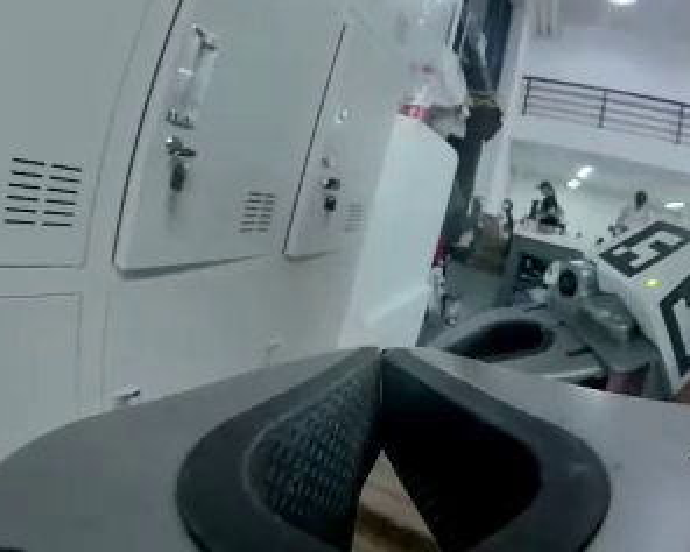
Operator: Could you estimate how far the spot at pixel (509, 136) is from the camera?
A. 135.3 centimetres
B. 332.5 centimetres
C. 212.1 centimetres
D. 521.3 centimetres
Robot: D
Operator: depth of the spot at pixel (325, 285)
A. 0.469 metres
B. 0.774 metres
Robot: B
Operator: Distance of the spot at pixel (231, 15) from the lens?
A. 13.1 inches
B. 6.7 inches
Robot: A
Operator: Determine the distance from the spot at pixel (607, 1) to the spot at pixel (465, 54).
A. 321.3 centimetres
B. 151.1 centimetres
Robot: A
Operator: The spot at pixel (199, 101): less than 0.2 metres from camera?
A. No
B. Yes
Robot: A
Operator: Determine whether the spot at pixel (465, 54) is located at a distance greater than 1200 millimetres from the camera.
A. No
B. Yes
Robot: B
